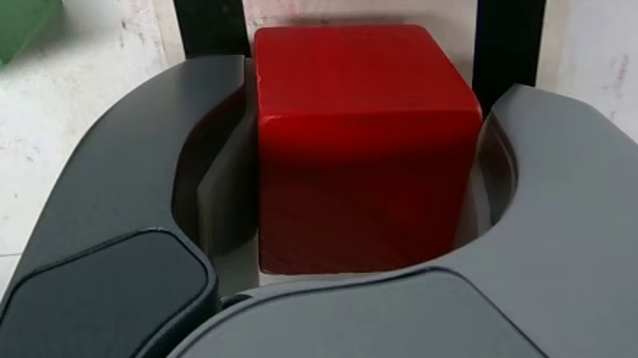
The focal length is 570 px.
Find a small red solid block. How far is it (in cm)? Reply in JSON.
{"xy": [367, 114], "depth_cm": 9.9}
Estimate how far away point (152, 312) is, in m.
0.065
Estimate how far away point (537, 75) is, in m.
0.156
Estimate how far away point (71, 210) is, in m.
0.080
